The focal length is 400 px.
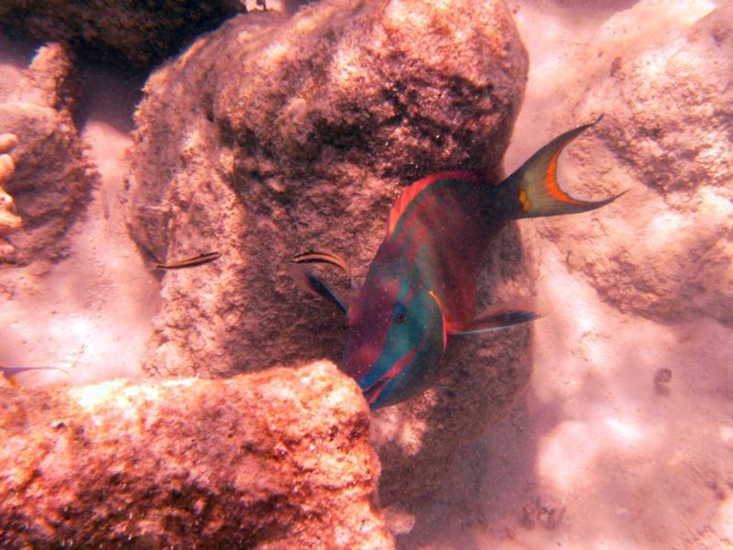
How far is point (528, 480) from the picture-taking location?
3.96 m

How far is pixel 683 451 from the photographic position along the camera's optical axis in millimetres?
4047

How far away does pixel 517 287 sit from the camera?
264 centimetres

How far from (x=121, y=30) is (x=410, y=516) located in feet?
15.5

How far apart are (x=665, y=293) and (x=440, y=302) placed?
141 inches

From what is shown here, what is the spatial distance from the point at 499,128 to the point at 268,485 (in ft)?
6.28

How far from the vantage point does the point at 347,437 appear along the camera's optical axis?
4.26ft

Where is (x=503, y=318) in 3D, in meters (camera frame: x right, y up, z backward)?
(0.56, -0.18, -1.64)

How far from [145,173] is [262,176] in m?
1.53

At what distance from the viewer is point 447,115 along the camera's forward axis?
198 centimetres

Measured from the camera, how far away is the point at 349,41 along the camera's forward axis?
1.97 metres

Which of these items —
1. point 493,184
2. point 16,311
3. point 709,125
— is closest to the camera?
point 493,184

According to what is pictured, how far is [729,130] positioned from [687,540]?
394 centimetres

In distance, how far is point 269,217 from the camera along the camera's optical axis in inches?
92.1

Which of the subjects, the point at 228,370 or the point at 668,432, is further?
the point at 668,432

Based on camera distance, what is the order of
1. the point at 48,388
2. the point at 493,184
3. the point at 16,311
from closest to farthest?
the point at 48,388 < the point at 493,184 < the point at 16,311

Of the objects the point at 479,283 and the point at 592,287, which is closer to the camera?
the point at 479,283

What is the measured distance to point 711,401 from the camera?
167 inches

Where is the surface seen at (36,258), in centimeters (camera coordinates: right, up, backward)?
(-280, 14, -339)

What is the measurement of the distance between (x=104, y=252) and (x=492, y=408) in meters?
3.48

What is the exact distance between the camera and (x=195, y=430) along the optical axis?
4.05ft

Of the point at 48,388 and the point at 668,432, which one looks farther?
the point at 668,432

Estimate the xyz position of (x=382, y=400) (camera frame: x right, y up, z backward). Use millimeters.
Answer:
(69, -537, -1716)
